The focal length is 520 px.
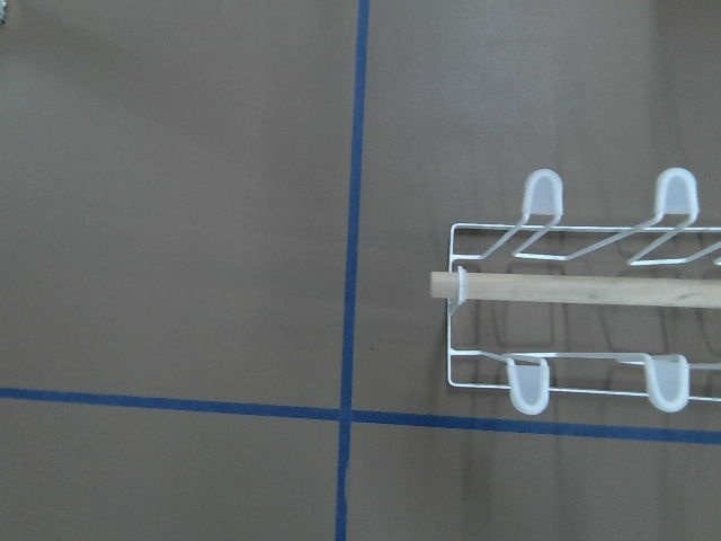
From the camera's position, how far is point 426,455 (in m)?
0.424

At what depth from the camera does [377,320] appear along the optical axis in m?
0.442

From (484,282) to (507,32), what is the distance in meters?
0.293

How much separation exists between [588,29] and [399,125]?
0.177 meters

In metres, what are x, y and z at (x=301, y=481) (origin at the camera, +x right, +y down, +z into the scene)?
(-0.051, 0.179, 0.438)

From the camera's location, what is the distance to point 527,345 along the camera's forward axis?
41.9cm

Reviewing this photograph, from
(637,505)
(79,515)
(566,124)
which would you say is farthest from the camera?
(79,515)

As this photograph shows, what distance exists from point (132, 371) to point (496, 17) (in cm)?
45.2

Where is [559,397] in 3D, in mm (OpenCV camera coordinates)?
(156, 102, 412)

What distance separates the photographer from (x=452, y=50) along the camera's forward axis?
0.457 metres

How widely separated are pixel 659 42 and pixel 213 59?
393 mm

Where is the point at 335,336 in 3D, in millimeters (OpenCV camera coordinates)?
(-23, 58, 447)

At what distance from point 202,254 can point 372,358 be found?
0.182 metres

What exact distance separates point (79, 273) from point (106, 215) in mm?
60

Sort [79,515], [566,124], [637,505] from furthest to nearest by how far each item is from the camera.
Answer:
[79,515], [566,124], [637,505]

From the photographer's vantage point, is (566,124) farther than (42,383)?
No

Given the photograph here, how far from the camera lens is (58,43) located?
0.523 m

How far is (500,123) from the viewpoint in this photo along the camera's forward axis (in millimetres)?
444

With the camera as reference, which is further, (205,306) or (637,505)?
(205,306)

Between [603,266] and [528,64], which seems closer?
[603,266]

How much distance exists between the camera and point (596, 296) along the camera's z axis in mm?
253

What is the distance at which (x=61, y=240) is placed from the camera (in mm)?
499

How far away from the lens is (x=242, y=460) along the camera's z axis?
1.470 feet
